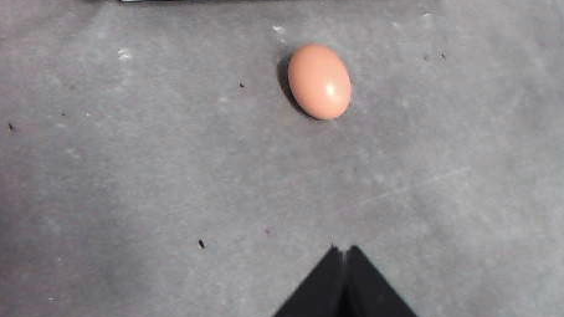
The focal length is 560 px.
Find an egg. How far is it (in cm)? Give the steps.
Pixel: (318, 76)
Edge pixels: (319, 45), (319, 118)
Size in pixels = 118 - 45 = 73 px
Actual size ≈ 5.6 cm
Distance from the camera = focal length · actual size / size in pixels = 560 · 5.6 / 73 = 43.0 cm
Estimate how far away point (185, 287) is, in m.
0.320
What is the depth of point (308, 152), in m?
0.408
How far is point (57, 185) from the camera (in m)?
0.313
